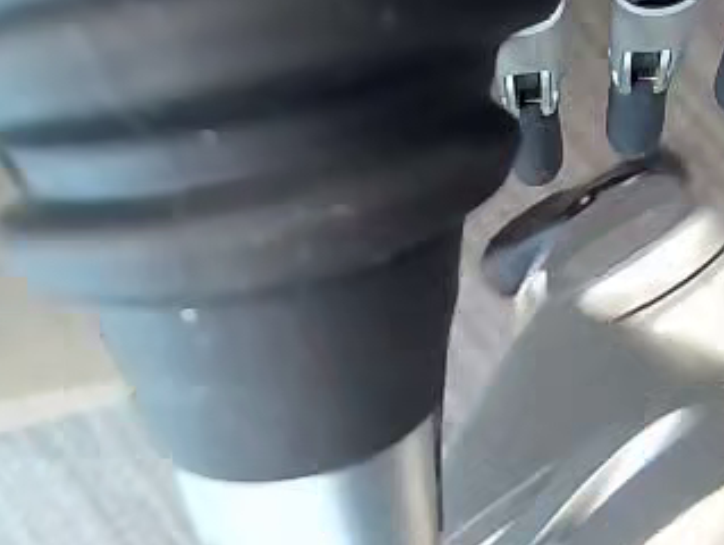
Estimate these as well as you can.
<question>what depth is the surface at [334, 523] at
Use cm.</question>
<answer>7.4</answer>
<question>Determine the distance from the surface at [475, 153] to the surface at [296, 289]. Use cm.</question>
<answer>2.1</answer>
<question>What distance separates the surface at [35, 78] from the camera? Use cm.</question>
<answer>5.8</answer>
